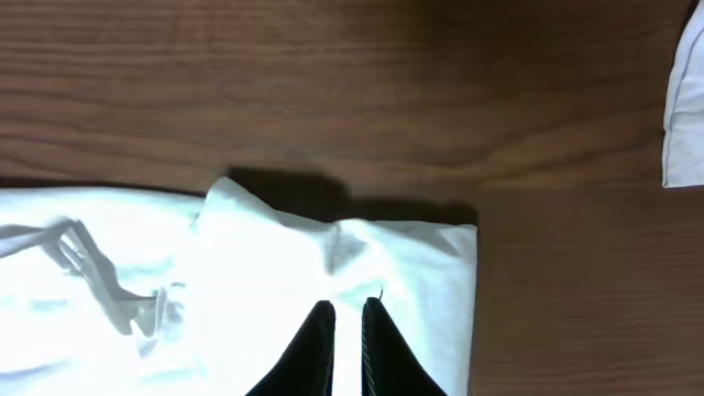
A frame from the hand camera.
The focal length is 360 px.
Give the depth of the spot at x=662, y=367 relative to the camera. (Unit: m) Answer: approximately 0.246 metres
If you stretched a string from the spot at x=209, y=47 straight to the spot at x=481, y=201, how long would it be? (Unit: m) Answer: approximately 0.195 metres
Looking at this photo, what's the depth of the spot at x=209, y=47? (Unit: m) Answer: approximately 0.216 metres
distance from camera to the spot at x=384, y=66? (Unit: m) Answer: approximately 0.217 metres
